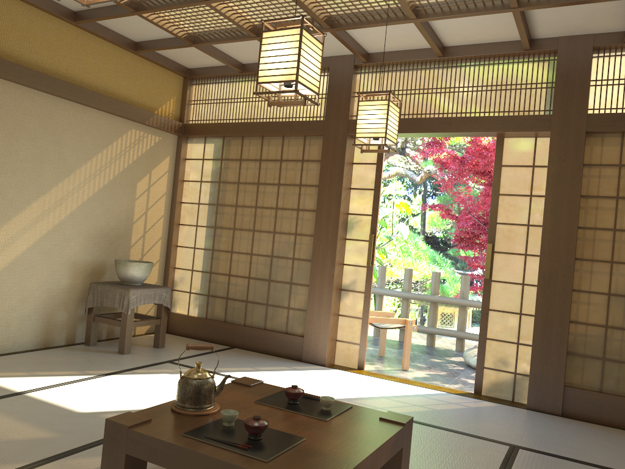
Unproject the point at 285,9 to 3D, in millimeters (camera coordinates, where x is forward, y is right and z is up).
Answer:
(4335, -218, 1801)

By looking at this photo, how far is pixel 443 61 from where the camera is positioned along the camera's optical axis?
16.0 ft

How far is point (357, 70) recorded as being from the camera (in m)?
5.26

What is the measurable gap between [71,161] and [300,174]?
2.15 m

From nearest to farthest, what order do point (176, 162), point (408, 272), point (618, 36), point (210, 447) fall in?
point (210, 447), point (618, 36), point (176, 162), point (408, 272)

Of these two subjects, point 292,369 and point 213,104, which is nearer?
point 292,369

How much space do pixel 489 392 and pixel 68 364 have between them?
3.49 meters

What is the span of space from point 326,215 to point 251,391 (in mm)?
2615

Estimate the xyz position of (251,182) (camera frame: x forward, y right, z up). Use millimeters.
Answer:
(5750, -645, 548)

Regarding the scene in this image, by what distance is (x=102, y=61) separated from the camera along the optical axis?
5171 mm

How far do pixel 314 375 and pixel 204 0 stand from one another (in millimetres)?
3179

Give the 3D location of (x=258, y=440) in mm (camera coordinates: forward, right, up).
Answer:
(2145, -214, -816)

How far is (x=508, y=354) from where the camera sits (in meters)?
4.58

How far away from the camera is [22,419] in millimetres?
3066

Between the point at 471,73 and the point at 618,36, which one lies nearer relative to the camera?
the point at 618,36

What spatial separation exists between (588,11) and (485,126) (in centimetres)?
111

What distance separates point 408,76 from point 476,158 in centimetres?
235

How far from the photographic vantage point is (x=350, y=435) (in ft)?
7.64

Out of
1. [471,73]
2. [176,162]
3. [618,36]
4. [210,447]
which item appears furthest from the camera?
[176,162]

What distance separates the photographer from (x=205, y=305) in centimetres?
594

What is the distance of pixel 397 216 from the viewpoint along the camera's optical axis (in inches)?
436

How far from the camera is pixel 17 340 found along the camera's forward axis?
4614 mm

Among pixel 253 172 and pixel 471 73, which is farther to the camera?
pixel 253 172
